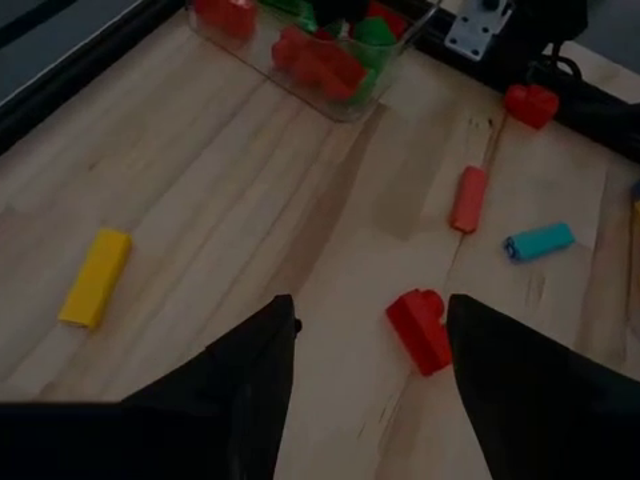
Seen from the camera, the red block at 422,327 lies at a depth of 13.0 inches.
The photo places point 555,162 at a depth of 19.4 inches.
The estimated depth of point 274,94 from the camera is 18.1 inches.
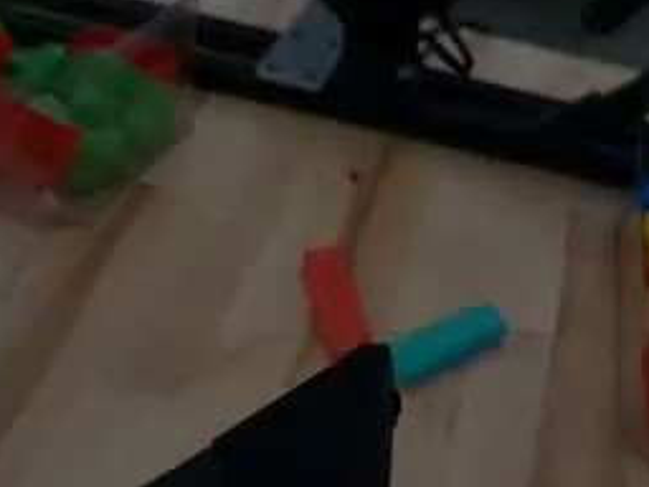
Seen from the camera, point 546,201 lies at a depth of 22.6 inches.
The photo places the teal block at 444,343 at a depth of 17.9 inches.
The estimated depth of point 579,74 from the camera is 27.8 inches.
